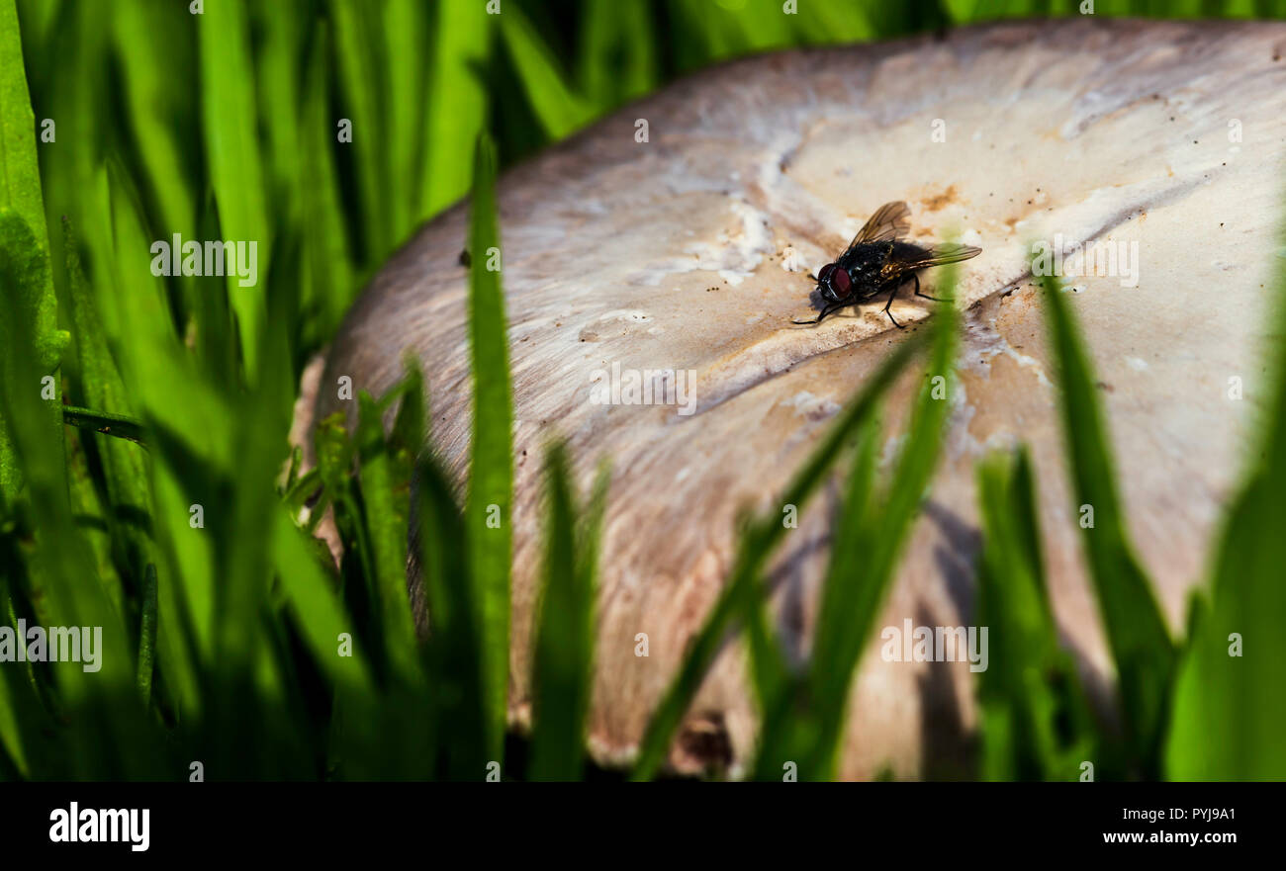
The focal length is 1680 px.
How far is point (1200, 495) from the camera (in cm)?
6.3
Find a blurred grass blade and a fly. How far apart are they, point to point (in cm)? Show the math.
Blurred grass blade: at (493, 443), depth: about 6.4 cm
Fly: at (881, 262), depth: about 7.7 cm
Difference in the image plane: about 1.9 cm
Depth difference = 7.7 - 6.4 = 1.3 cm
Distance = sqrt(difference in the image plane^2 + depth difference^2) = sqrt(1.9^2 + 1.3^2) = 2.3 cm
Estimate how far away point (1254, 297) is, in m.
0.069
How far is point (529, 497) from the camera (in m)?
0.070
